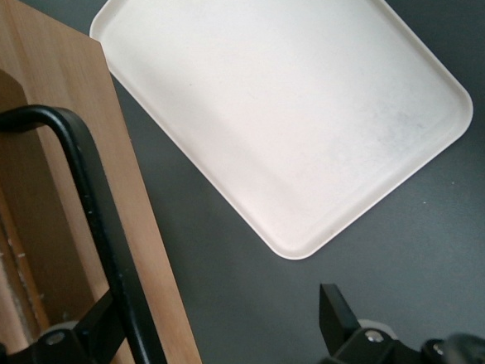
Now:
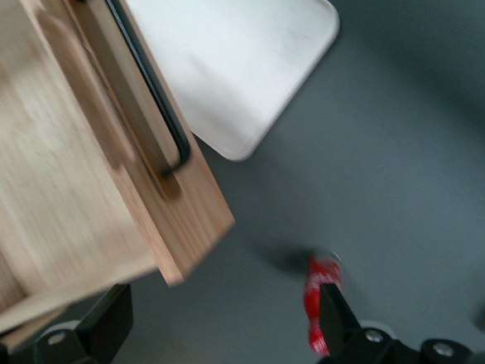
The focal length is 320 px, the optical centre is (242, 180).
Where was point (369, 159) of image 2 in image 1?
[466, 290]
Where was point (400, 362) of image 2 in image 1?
on the gripper
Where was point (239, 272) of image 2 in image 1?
out of view
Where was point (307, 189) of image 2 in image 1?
[377, 310]
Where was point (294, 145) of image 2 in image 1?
[372, 254]
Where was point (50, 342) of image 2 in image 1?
on the gripper
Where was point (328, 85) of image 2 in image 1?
[434, 191]
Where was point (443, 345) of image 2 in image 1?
on the gripper
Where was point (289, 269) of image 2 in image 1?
out of view
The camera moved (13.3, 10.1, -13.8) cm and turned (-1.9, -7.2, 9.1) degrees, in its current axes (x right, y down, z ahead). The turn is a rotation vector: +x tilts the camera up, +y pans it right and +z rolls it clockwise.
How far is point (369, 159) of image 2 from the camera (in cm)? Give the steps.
In image 1: (466, 290)
Lens distortion: small
With the camera's turn undone = (466, 290) rotated by (1.9, 7.2, -9.1) degrees = (545, 246)
Shift in x = 545 − 369 = 176 px
Pixels from centre = 545 − 242 = 303 px
Depth = (focal length × move right − pixels from centre × move ahead) ÷ shift = (320 × 13.3 − 303 × (-13.8)) ÷ 176 = (4256 − (-4181.4)) ÷ 176 = 8437.4 ÷ 176 = 47.9 cm
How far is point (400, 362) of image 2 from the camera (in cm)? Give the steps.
In image 1: it moves with the camera, so can't triangulate
Depth by eye ≈ 9.0 cm
